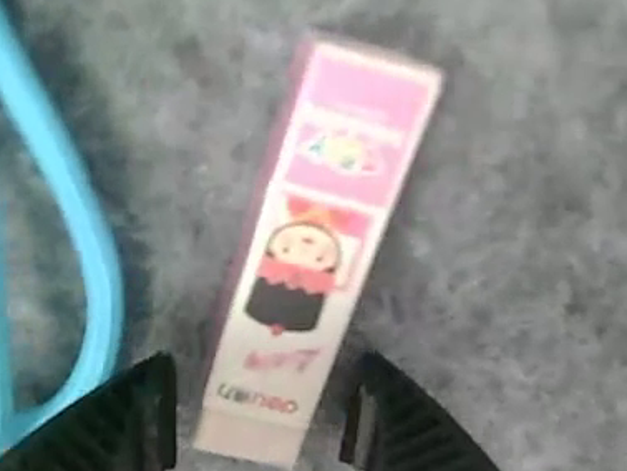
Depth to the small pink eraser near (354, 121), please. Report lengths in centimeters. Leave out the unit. 12.0
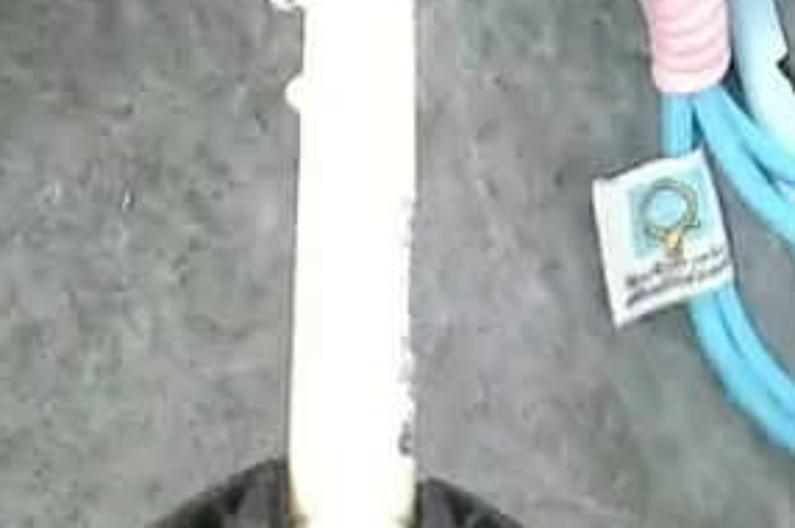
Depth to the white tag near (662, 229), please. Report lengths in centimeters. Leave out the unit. 25.8
